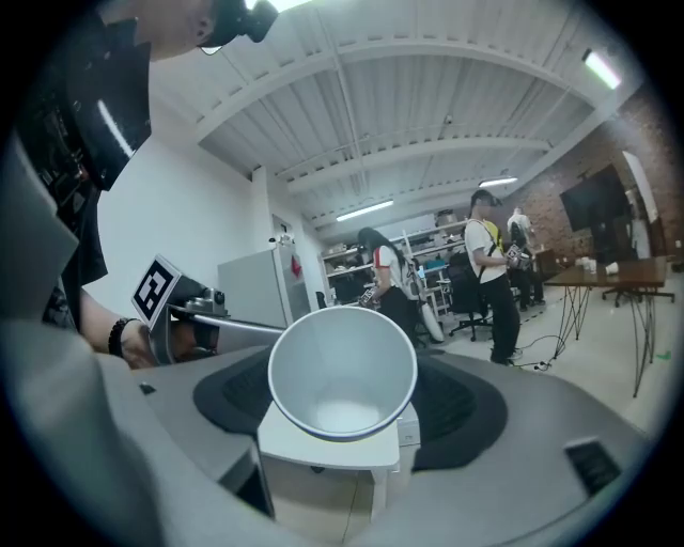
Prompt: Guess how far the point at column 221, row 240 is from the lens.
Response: 1270 millimeters

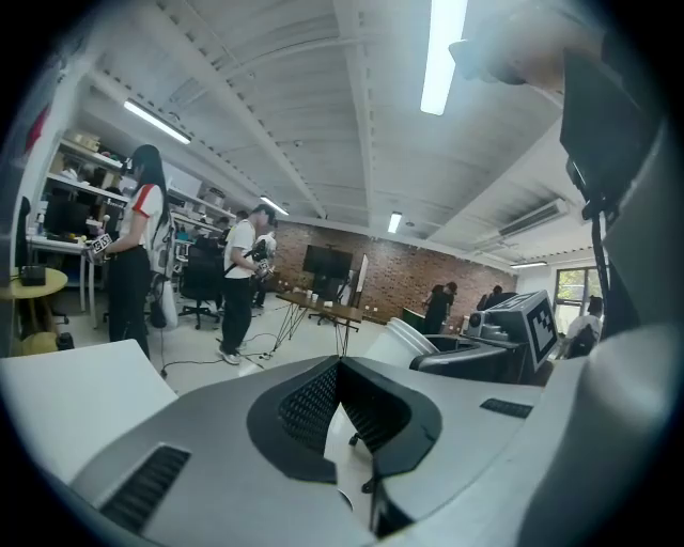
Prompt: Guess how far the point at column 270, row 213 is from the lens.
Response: 1576 millimeters

